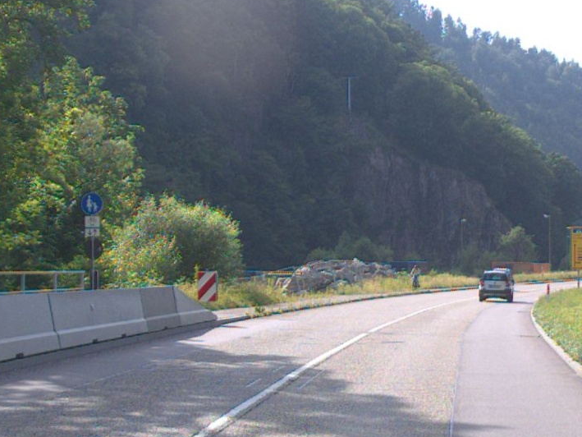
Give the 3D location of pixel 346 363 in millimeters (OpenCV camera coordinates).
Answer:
(928, 2285, 21970)

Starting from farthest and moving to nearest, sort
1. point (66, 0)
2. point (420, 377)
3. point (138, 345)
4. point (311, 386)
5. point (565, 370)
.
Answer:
point (66, 0)
point (138, 345)
point (565, 370)
point (420, 377)
point (311, 386)

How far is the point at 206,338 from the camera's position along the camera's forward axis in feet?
94.3

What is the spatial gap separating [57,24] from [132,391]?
55.5 ft

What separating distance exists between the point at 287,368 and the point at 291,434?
8.08 m

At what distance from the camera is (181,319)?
30890 millimetres

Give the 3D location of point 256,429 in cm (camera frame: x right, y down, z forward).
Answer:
(-34, 195, 1292)

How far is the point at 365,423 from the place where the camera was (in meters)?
13.5

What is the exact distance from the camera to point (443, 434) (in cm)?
1253

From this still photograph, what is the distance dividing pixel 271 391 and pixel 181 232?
118 ft

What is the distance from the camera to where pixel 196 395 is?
638 inches

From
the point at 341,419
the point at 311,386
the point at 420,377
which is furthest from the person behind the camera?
the point at 420,377

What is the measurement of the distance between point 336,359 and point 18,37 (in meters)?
13.4

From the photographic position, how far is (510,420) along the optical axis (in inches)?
542

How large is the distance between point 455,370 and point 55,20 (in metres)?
15.4

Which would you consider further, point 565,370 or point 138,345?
point 138,345

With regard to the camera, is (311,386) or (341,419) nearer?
(341,419)

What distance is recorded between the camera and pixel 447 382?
18318 millimetres

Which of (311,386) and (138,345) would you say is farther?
(138,345)

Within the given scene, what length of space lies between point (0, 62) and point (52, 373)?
63.7ft

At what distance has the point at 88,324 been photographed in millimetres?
23647

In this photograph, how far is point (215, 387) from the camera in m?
17.3

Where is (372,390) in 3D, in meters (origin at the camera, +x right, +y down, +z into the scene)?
(1.06, 2.13, 17.19)
